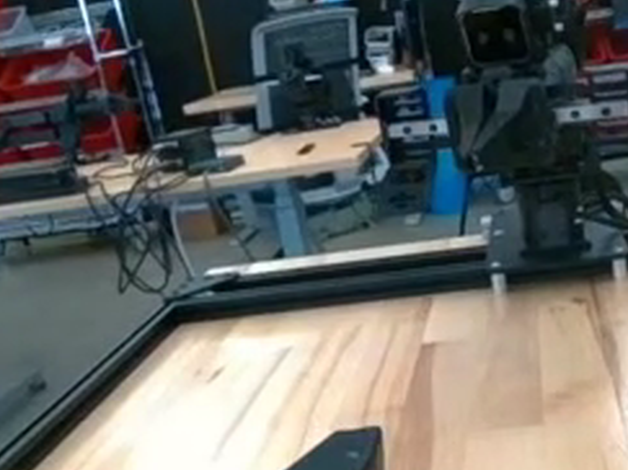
sensor-to-point (525, 269) distance:
28.8 in.
camera-to-point (200, 388) distance:
25.9 in.
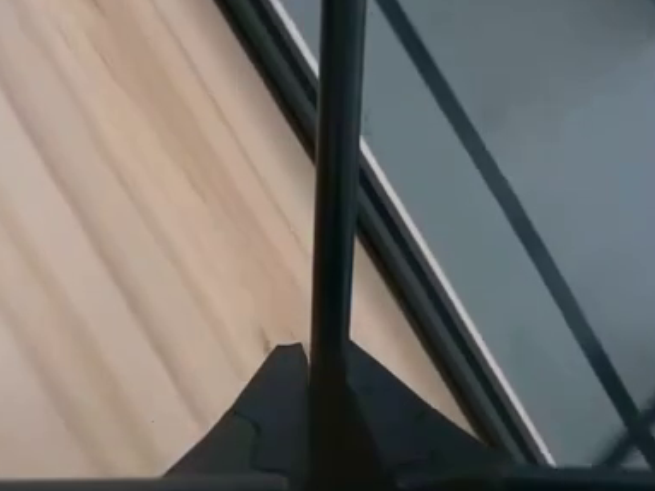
sensor-to-point (519, 257) distance:
65.2 in.
camera-to-point (496, 59) distance:
70.2 in.
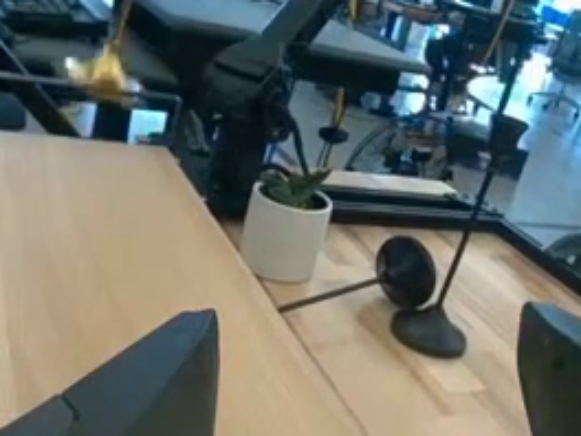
sensor-to-point (152, 320) distance:
10.8 in.
camera-to-point (71, 128) distance:
26.4 in.
